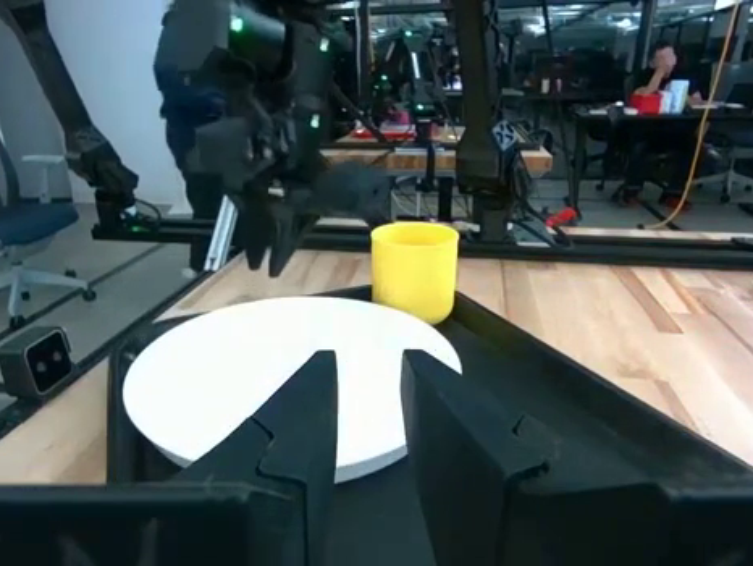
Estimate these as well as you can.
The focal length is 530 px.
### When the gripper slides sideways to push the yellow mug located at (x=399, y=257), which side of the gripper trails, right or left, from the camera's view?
Left.

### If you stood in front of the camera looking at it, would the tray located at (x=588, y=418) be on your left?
Yes.

